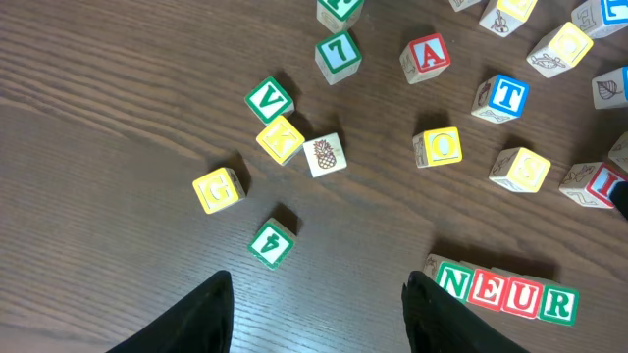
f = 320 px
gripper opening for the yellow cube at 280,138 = 3.3 cm
